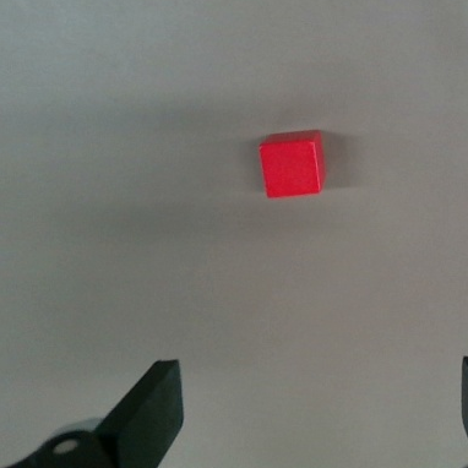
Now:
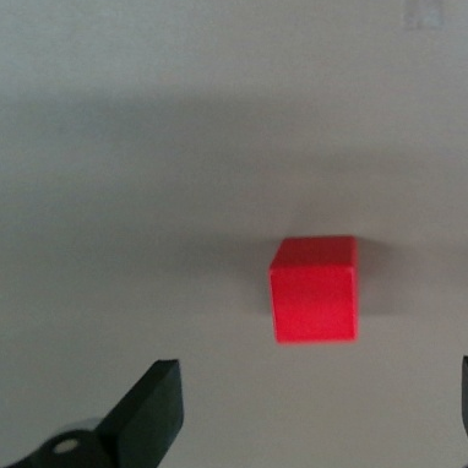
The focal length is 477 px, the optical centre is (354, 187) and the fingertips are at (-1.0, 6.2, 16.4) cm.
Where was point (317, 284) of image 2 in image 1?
[292, 154]
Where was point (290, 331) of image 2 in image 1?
[276, 189]
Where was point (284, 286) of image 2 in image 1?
[270, 156]
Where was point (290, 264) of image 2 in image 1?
[273, 142]
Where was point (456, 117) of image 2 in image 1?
[384, 40]
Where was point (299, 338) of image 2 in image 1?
[283, 194]
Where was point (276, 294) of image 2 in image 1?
[264, 163]
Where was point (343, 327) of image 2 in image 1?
[312, 184]
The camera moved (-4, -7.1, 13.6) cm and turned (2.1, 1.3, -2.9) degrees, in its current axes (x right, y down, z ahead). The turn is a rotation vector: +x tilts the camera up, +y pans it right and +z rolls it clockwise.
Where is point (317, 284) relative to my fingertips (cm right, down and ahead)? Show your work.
Same point in image 1: (292, 154)
Lens distortion: small
Without the rotation = (292, 154) rotated by (-2.1, -1.3, 2.9) degrees = (282, 168)
Disparity in y = 168 - 284 = -116 px
Pixels from centre = 168 - 187 = -19 px
Depth = (focal length * move down - pixels from centre * move ahead) / disparity = (477 * (-7.1) - (-19) * 13.6) / (-116) = (-3386.7 - (-258.4)) / (-116) = -3128.3 / (-116) = 27.0 cm
Right of the camera = (x - centre x) * depth / focal length = (317 - 354) * 27.0 / 477 = -2.1 cm
Down from the camera = (y - centre y) * depth / focal length = (284 - 187) * 27.0 / 477 = 5.5 cm
Offset = (right, down, depth) - fingertips = (-2.1, 5.5, 27.0) - (-1.0, 6.2, 16.4) = (-1.1, -0.7, 10.6) cm
Between the fingers? no
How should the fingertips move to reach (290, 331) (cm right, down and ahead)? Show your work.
Same point in image 1: (276, 189)
Lens distortion: small
Without the rotation = (276, 189) rotated by (-2.1, -1.3, 2.9) degrees = (264, 202)
Disparity in y = 202 - 331 = -129 px
Pixels from centre = 202 - 187 = 15 px
Depth = (focal length * move down - pixels from centre * move ahead) / disparity = (477 * (-7.1) - 15 * 13.6) / (-129) = (-3386.7 - 204) / (-129) = -3590.7 / (-129) = 27.8 cm
Right of the camera = (x - centre x) * depth / focal length = (290 - 354) * 27.8 / 477 = -3.7 cm
Down from the camera = (y - centre y) * depth / focal length = (331 - 187) * 27.8 / 477 = 8.4 cm
Offset = (right, down, depth) - fingertips = (-3.7, 8.4, 27.8) - (-1.0, 6.2, 16.4) = (-2.7, 2.2, 11.4) cm
Between the fingers? no
